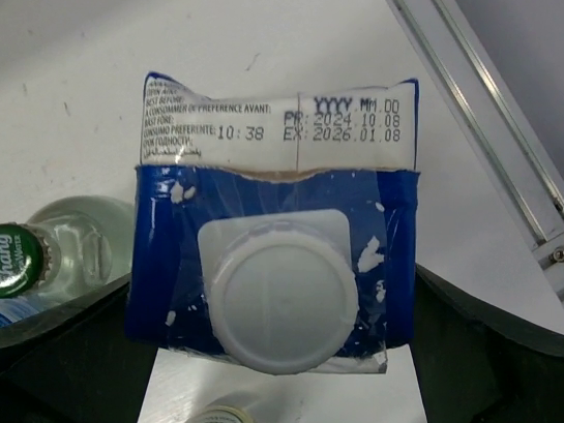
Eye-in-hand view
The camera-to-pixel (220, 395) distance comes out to 30 cm.
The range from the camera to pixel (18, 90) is 33 cm.
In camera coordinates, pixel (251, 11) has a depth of 33 cm.
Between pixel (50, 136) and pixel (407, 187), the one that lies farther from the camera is pixel (50, 136).
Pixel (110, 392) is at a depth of 10 cm.
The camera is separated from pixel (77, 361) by 9 cm.
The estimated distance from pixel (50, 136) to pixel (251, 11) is 19 cm.
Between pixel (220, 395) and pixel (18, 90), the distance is 29 cm.
